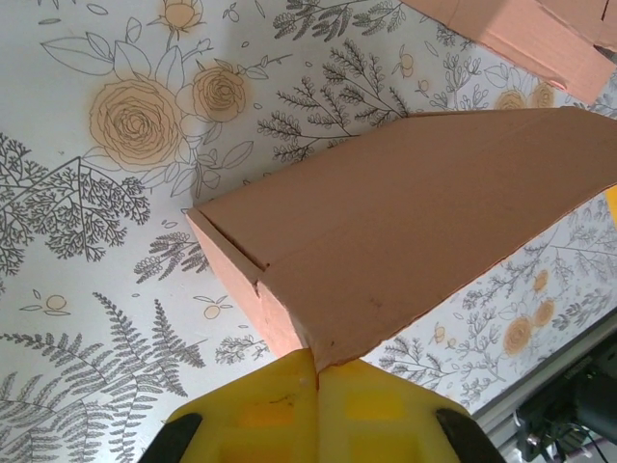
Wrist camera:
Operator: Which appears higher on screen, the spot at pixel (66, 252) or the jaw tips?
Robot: The spot at pixel (66, 252).
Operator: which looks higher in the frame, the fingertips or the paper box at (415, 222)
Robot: The paper box at (415, 222).
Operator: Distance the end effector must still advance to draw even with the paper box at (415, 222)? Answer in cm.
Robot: Approx. 3.5 centimetres.
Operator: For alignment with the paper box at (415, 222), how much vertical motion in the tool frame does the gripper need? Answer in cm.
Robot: Up 2.4 centimetres.
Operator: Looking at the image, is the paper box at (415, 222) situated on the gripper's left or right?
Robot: Right.
